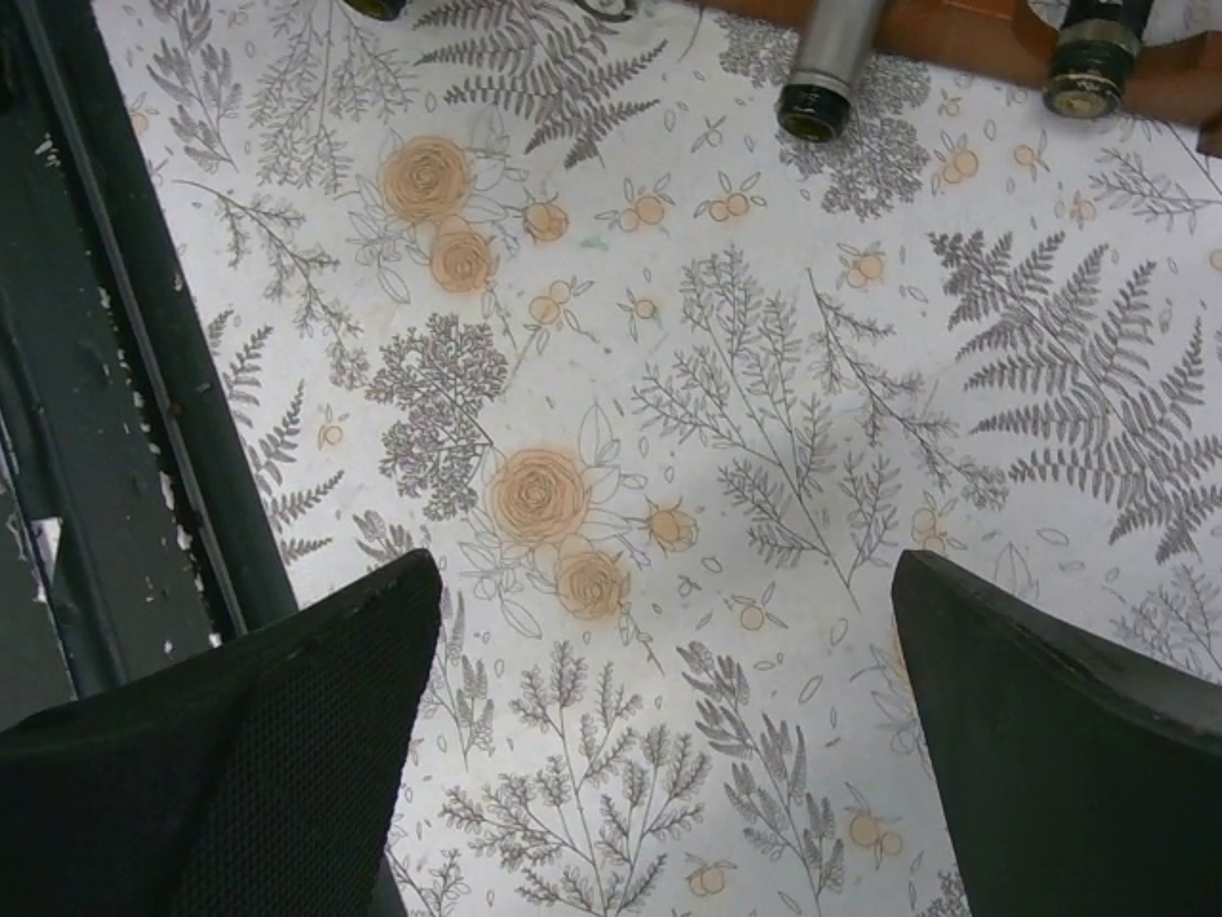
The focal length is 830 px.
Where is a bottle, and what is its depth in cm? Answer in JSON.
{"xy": [1085, 46], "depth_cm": 30.0}
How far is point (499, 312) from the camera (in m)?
0.35
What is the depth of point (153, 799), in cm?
6.9
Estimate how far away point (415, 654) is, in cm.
13.6
